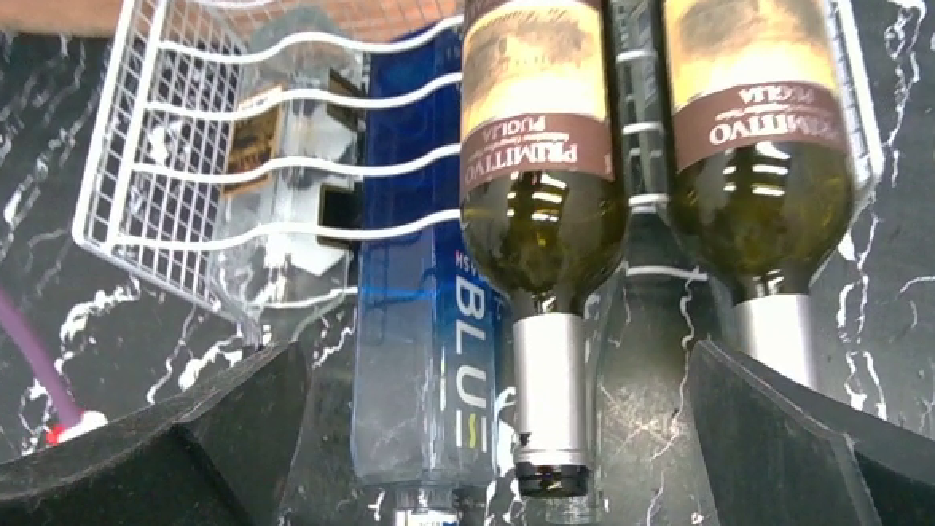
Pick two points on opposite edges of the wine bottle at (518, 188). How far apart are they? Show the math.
True span ≈ 6.8 cm
Opposite edges: (461, 188), (623, 188)
Apparent span = 623 - 461 = 162 px
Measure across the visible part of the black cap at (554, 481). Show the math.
True span ≈ 2.7 cm
Opposite edges: (517, 479), (589, 483)
Apparent span = √((589 - 517)² + (483 - 479)²) = 72 px
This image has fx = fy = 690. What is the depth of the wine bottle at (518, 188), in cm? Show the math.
Depth = focal length · true span / apparent span = 690 · 6.8 / 162 = 29.0 cm
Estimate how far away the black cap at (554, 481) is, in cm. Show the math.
Depth = focal length · true span / apparent span = 690 · 2.7 / 72 = 25.9 cm
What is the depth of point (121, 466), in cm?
8.1
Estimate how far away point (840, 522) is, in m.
0.08
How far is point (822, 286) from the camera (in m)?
0.41
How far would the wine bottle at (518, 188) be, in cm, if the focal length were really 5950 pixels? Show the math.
Depth = focal length · true span / apparent span = 5950 · 6.8 / 162 = 249.8 cm
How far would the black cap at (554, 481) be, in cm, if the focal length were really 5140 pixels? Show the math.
Depth = focal length · true span / apparent span = 5140 · 2.7 / 72 = 192.8 cm
